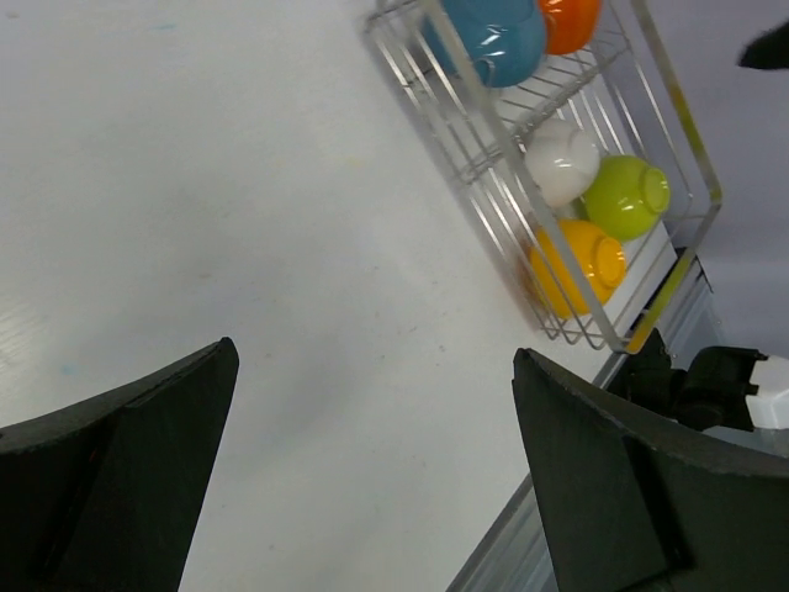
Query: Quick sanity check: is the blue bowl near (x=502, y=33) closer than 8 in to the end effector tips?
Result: No
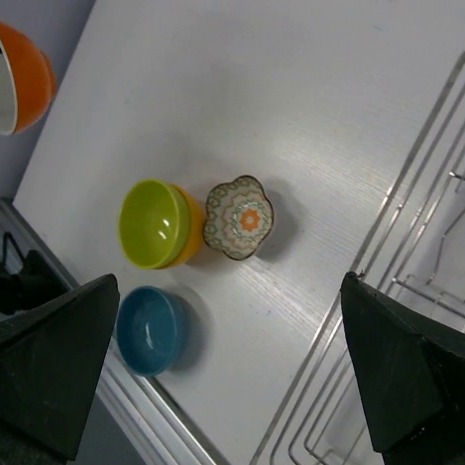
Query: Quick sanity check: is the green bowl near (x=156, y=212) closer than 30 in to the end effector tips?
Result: Yes
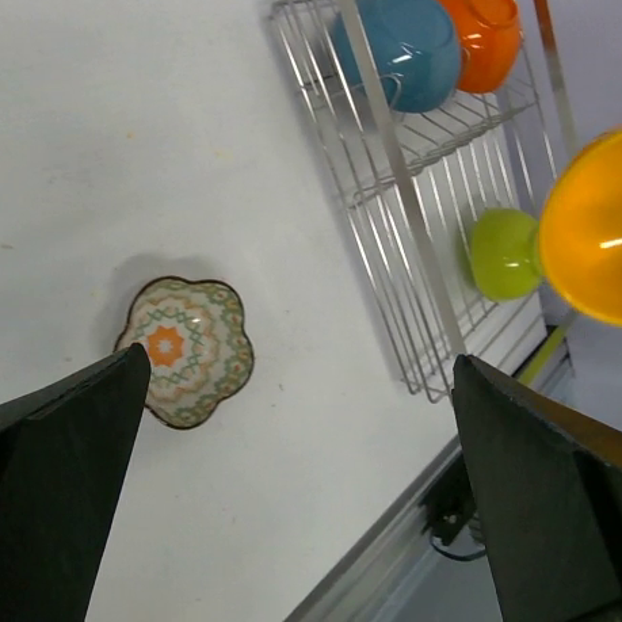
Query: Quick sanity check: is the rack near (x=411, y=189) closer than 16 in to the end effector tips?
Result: Yes
